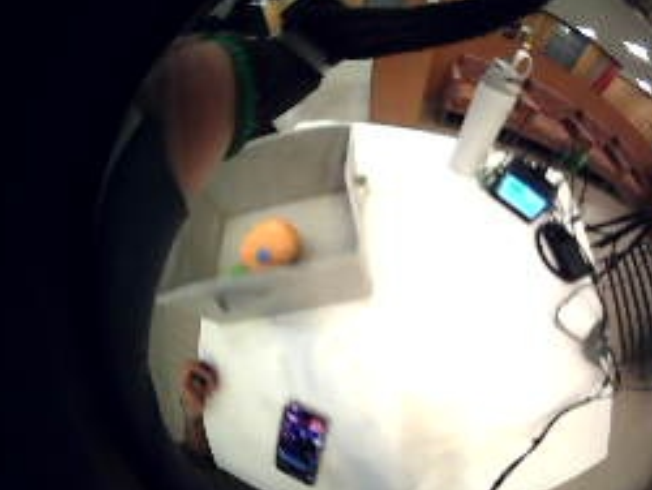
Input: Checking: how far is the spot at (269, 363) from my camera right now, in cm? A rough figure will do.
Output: 37 cm
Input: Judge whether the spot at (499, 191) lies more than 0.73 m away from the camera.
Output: No
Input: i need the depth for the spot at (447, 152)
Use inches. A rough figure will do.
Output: 20 in
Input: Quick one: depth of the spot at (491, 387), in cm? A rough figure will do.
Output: 24 cm
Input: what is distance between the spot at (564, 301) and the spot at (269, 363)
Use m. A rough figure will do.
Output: 0.64 m
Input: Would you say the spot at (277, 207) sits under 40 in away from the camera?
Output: Yes
